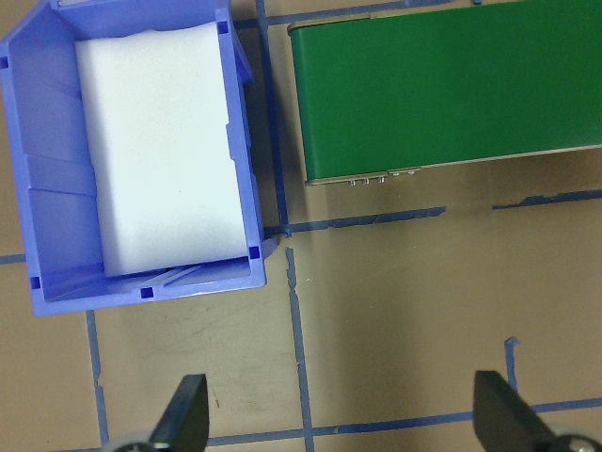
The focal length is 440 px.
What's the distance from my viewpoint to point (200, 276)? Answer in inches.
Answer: 16.6 inches
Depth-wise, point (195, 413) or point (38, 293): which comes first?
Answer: point (195, 413)
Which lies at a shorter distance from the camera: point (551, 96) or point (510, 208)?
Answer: point (551, 96)
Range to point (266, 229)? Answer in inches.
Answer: 19.7 inches
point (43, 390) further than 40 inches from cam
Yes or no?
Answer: no
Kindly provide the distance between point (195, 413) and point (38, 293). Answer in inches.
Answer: 13.3 inches
